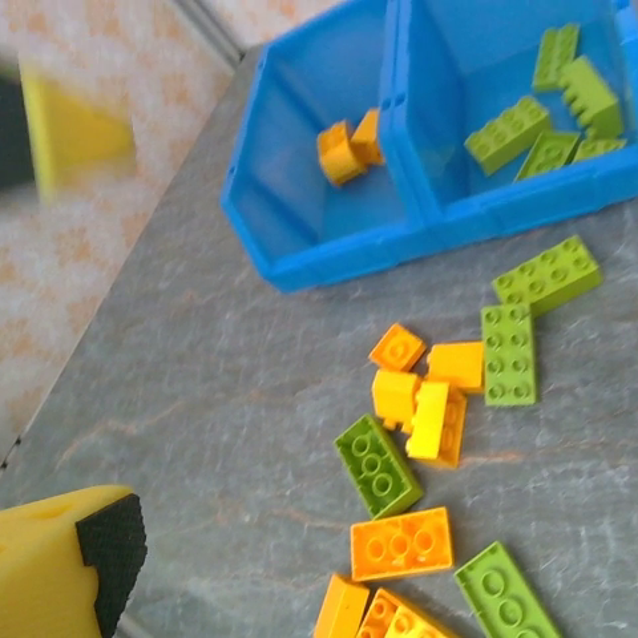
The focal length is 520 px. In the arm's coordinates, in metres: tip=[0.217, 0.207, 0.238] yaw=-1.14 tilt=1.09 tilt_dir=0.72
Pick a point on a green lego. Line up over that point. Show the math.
Green lego: at (507, 136)
Spot straight below the gripper: (616, 591)
Offset right in the image ~ -0.009 m
Offset up in the image ~ 0.319 m
Image right, in the arm's axes = (cos(yaw), sin(yaw)) = (cos(-1.14), sin(-1.14)) = (0.418, -0.909)
Image up, in the arm's axes = (-sin(yaw), cos(yaw)) = (0.909, 0.418)
Move = offset right * image right + offset up * image up = -0.009 * (0.418, -0.909) + 0.319 * (0.909, 0.418) = (0.286, 0.142) m
Goal = tip + move = (0.217, 0.207) + (0.286, 0.142) = (0.503, 0.349) m
Distance to move = sqrt(0.286**2 + 0.142**2) = 0.319 m
Lined up already (within 0.02 m)? 0.319 >= 0.02, so no
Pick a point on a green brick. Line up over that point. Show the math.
Green brick: at (388, 488)
Spot straight below the gripper: (616, 591)
Offset right in the image ~ -0.117 m
Offset up in the image ~ 0.061 m
Image right, in the arm's axes = (cos(yaw), sin(yaw)) = (cos(-1.14), sin(-1.14)) = (0.418, -0.909)
Image up, in the arm's axes = (-sin(yaw), cos(yaw)) = (0.909, 0.418)
Move = offset right * image right + offset up * image up = -0.117 * (0.418, -0.909) + 0.061 * (0.909, 0.418) = (0.007, 0.132) m
Goal = tip + move = (0.217, 0.207) + (0.007, 0.132) = (0.224, 0.339) m
Distance to move = sqrt(0.007**2 + 0.132**2) = 0.132 m
Lined up already (within 0.02 m)? 0.132 >= 0.02, so no
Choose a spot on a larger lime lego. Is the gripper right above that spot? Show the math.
Larger lime lego: at (545, 282)
Spot straight below the gripper: (616, 591)
Offset right in the image ~ -0.003 m
Offset up in the image ~ 0.178 m
Image right, in the arm's axes = (cos(yaw), sin(yaw)) = (cos(-1.14), sin(-1.14)) = (0.418, -0.909)
Image up, in the arm's axes = (-sin(yaw), cos(yaw)) = (0.909, 0.418)
Move = offset right * image right + offset up * image up = -0.003 * (0.418, -0.909) + 0.178 * (0.909, 0.418) = (0.161, 0.077) m
Goal = tip + move = (0.217, 0.207) + (0.161, 0.077) = (0.378, 0.284) m
Distance to move = sqrt(0.161**2 + 0.077**2) = 0.178 m
Lined up (within 0.02 m)? 0.178 >= 0.02, so no
